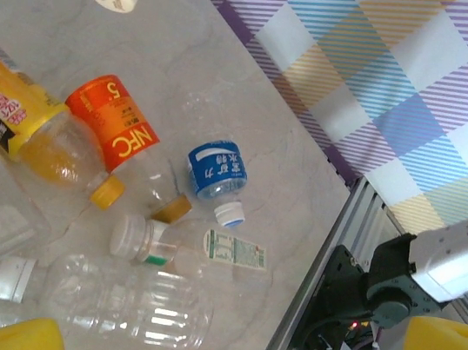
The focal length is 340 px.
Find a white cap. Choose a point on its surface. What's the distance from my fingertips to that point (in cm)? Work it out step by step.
Where the fingertips would meet: pixel (232, 336), depth ≈ 9.3 cm
White cap: pixel (230, 214), depth ≈ 37.1 cm
Forward = object depth - fingertip depth = 37.1 - 9.3 = 27.8 cm
Right of the fingertips ≈ -0.1 cm
Down from the fingertips ≈ -2.6 cm
Total distance = √(forward² + right² + down²) = √(27.8² + (-0.1)² + (-2.6)²) = 27.9 cm
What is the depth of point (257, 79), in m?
0.584
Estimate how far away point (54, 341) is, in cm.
9.0
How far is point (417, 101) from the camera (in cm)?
57.9
